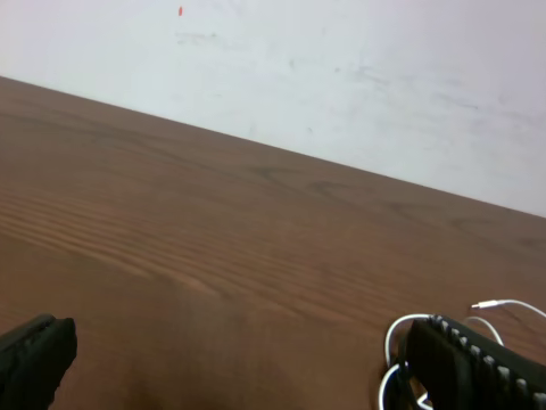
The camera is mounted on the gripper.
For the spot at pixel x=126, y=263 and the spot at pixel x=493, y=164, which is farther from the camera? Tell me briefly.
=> Probably the spot at pixel x=493, y=164.
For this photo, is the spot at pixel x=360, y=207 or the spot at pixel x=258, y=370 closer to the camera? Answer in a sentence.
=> The spot at pixel x=258, y=370 is closer to the camera.
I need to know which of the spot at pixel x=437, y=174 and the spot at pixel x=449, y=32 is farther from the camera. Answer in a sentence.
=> The spot at pixel x=437, y=174 is farther.
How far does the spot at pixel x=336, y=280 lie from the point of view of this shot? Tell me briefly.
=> About 37.4 cm.
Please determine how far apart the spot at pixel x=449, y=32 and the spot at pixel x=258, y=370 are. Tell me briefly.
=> ~49.4 cm
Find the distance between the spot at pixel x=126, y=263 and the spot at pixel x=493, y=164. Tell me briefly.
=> About 55.9 cm apart.
